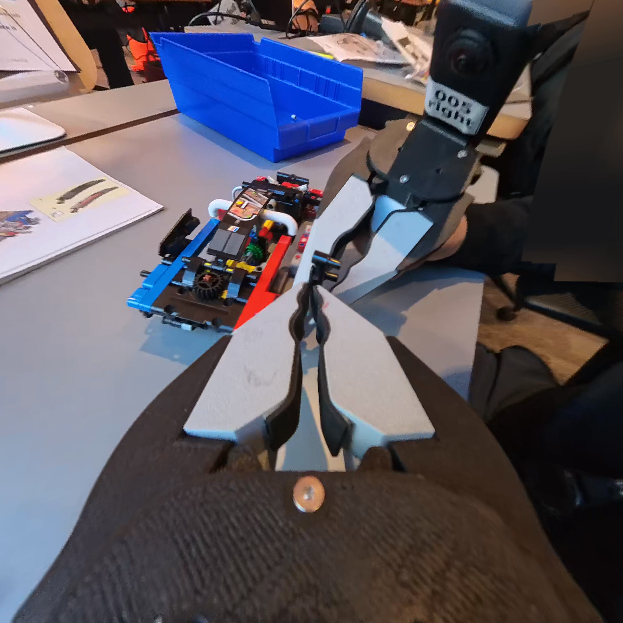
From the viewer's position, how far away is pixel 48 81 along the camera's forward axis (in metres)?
0.318

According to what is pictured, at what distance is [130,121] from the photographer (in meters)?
0.446

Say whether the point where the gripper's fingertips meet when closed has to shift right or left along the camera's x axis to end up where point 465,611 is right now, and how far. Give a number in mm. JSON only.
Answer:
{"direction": "right", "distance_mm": 22}

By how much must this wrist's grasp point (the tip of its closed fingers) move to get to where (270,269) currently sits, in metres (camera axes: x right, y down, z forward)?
(-0.031, -0.017, 0.046)

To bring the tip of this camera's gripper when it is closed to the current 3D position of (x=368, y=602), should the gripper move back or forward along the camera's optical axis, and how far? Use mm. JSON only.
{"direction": "back", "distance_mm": 114}

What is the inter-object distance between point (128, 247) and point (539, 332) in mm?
1493

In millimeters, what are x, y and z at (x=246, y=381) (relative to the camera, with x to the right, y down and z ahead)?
(-19, 21, 78)

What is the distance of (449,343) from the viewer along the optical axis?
0.769 ft

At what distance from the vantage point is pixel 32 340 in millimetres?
192

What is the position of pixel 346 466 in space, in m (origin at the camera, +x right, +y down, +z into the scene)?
(0.022, 0.098, 0.165)

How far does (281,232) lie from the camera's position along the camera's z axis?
0.277 metres

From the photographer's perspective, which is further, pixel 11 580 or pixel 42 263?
pixel 42 263

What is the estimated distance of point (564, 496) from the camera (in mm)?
171

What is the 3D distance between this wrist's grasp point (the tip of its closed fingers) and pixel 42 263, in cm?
25.6

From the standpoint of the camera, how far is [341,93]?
18.55 inches

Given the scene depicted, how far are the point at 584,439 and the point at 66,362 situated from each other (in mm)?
374

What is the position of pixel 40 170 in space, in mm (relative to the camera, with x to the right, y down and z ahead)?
(-333, -173, 321)

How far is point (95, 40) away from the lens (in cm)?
152.0

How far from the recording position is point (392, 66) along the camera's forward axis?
59.0cm

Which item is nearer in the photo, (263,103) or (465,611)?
(465,611)

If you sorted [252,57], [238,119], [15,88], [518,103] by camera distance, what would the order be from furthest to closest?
[252,57], [518,103], [238,119], [15,88]

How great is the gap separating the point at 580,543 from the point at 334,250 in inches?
9.04

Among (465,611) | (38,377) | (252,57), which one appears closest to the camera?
(465,611)

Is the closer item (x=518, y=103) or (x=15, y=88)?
(x=15, y=88)

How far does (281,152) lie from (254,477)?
1.483 feet

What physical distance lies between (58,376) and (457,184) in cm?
29.7

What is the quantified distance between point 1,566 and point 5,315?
0.167m
